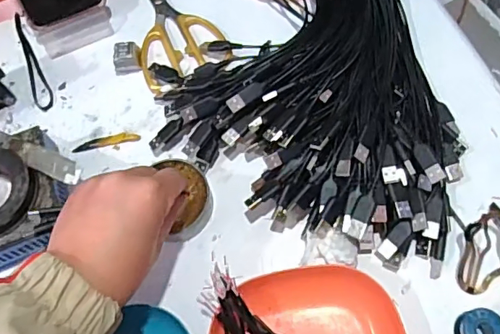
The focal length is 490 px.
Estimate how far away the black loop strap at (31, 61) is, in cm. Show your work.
Edge pixels: (18, 13), (47, 111)
Actual size: about 10.4 cm
Size in pixels = sqrt((47 - 18)^2 + (111 - 13)^2) = 102 px
Depth = focal length * actual size / size in pixels = 490 * 10.4 / 102 = 50.0 cm
